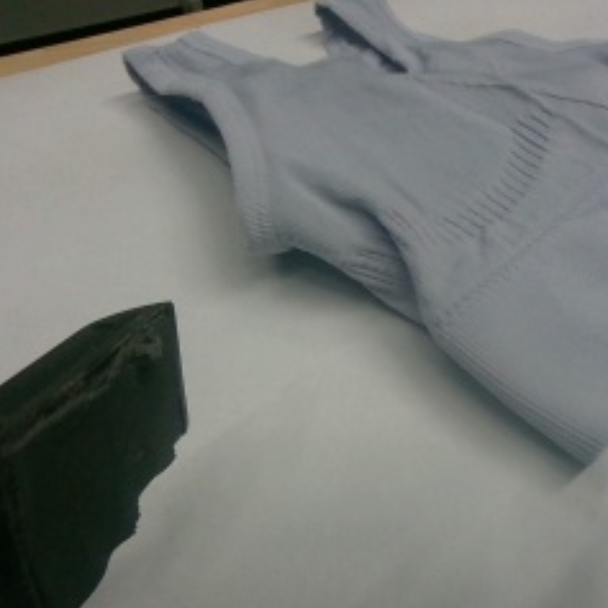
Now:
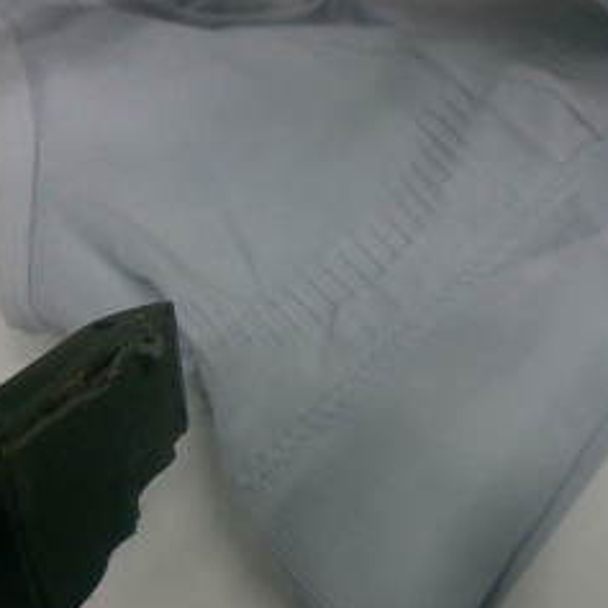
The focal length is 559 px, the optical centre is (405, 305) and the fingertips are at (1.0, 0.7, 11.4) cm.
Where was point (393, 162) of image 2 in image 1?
[499, 152]
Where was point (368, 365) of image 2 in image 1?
[512, 261]
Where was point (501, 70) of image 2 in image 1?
[568, 95]
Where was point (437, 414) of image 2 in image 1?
[563, 297]
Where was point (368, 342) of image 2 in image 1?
[510, 247]
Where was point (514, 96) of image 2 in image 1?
[579, 110]
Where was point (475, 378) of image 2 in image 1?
[584, 279]
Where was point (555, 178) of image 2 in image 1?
out of view
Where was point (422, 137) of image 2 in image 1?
[516, 137]
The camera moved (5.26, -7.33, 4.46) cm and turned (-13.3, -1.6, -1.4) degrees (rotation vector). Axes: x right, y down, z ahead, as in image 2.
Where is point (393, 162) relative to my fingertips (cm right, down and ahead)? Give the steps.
Match in image 1: (499, 152)
Lens distortion: small
Without the rotation = (499, 152) rotated by (13.3, 1.6, 1.4) degrees = (531, 2)
Parallax in y = 2 - 162 = -160 px
Pixels from centre = 2 - 305 = -303 px
Depth = (focal length × move down - pixels from centre × move ahead) / parallax = (559 × (-7.33) - (-303) × 4.46) / (-160) = (-4097.47 - (-1351.38)) / (-160) = -2746.09 / (-160) = 17.2 cm
Right of the camera = (x - centre x) × depth / focal length = (393 - 405) × 17.2 / 559 = -0.4 cm
Down from the camera = (y - centre y) × depth / focal length = (162 - 305) × 17.2 / 559 = -4.4 cm
Offset = (right, down, depth) - fingertips = (-0.4, -4.4, 17.2) - (1.0, 0.7, 11.4) = (-1.4, -5.1, 5.8) cm
Between the fingers? no
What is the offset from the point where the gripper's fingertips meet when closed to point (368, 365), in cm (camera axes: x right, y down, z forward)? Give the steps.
Match in image 1: (512, 261)
Lens distortion: small
Without the rotation = (512, 261) rotated by (13.3, 1.6, 1.4) degrees = (536, 128)
Parallax in y = 128 - 365 = -237 px
Pixels from centre = 128 - 305 = -177 px
Depth = (focal length × move down - pixels from centre × move ahead) / parallax = (559 × (-7.33) - (-177) × 4.46) / (-237) = (-4097.47 - (-789.42)) / (-237) = -3308.05 / (-237) = 14.0 cm
Right of the camera = (x - centre x) × depth / focal length = (368 - 405) × 14.0 / 559 = -0.9 cm
Down from the camera = (y - centre y) × depth / focal length = (365 - 305) × 14.0 / 559 = 1.5 cm
Offset = (right, down, depth) - fingertips = (-0.9, 1.5, 14.0) - (1.0, 0.7, 11.4) = (-1.9, 0.8, 2.6) cm
Between the fingers? no
